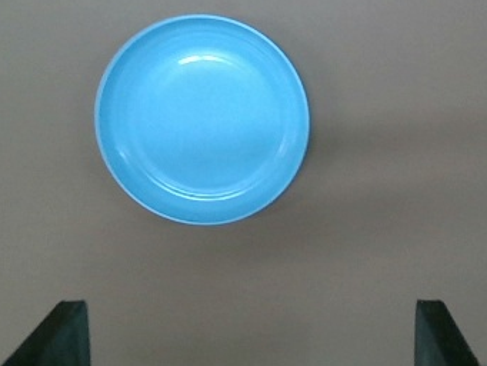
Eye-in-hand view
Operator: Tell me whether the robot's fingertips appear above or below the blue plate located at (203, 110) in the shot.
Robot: In the shot, the robot's fingertips are below the blue plate located at (203, 110).
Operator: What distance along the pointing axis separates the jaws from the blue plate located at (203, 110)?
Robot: 0.369 m in the pointing direction.
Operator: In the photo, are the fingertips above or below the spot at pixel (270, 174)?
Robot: The fingertips appear below the spot at pixel (270, 174) in the photo.
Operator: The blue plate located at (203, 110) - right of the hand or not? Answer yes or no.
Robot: no
